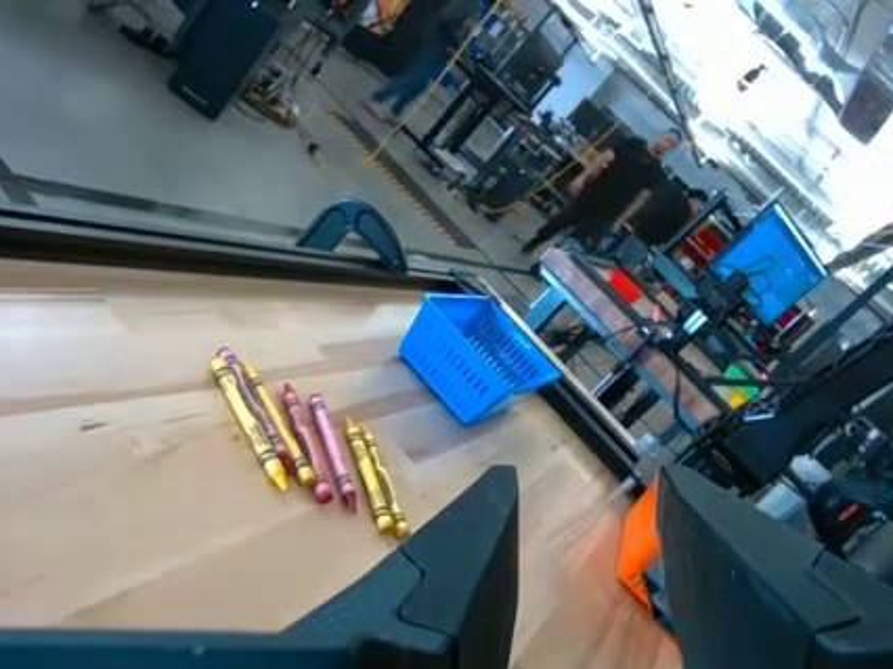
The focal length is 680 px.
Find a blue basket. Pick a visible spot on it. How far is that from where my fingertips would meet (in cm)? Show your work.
Where the fingertips would meet: at (598, 502), depth ≈ 11.0 cm
Blue basket: at (468, 349), depth ≈ 54.8 cm
Forward = object depth − fingertip depth = 54.8 − 11.0 = 43.8 cm
Right of the fingertips ≈ -6.4 cm
Down from the fingertips ≈ -4.7 cm
Straight-line distance = √(forward² + right² + down²) = √(43.8² + (-6.4)² + (-4.7)²) = 44.5 cm
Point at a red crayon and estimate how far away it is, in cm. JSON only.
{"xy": [300, 420], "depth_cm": 39.7}
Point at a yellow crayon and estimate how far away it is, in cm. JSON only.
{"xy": [271, 464], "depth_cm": 35.2}
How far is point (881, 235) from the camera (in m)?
3.951
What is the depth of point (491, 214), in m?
4.706
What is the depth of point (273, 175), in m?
3.157
